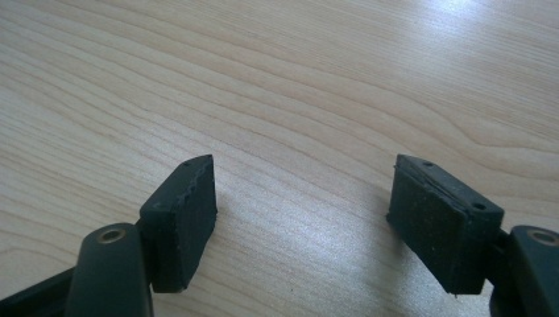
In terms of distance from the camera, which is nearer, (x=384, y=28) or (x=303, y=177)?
(x=303, y=177)

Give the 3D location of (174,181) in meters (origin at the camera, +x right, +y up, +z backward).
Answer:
(-0.027, -0.006, -0.075)

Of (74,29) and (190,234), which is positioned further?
(74,29)

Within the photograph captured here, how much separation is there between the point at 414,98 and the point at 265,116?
71mm

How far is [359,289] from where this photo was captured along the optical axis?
0.316 feet

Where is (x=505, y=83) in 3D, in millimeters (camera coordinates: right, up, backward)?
(111, 36, -139)

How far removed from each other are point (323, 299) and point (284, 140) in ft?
0.21

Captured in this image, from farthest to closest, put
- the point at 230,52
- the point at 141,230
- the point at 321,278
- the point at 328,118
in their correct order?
the point at 230,52, the point at 328,118, the point at 321,278, the point at 141,230

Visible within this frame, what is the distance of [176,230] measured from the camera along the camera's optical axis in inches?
2.54

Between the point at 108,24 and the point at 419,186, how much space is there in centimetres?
18.3

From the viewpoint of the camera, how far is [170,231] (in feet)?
0.21

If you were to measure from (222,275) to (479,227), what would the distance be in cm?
7.8

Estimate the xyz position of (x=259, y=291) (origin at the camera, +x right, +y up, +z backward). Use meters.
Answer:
(-0.007, -0.045, -0.097)

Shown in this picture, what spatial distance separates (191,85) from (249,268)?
0.09 metres

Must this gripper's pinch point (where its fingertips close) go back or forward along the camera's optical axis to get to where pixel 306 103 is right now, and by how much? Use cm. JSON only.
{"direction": "forward", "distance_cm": 2.2}

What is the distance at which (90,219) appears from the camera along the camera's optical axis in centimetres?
10.9

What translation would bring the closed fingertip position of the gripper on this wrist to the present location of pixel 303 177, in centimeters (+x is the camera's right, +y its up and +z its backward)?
(0.1, -0.1, -0.4)

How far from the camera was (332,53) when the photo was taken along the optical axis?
15.1cm

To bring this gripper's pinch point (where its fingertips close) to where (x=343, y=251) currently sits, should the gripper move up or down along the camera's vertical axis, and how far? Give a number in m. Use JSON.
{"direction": "down", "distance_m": 0.027}

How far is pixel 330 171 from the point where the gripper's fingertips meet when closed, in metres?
0.01

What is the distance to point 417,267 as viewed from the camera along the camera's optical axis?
0.325 feet

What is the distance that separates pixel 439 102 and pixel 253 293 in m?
0.12

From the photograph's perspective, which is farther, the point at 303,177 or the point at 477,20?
the point at 477,20

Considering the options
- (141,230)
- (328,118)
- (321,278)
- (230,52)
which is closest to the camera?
(141,230)

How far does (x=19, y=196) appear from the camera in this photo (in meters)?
0.11

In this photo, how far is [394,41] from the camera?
0.15 m

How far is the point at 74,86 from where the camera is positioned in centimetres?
14.1
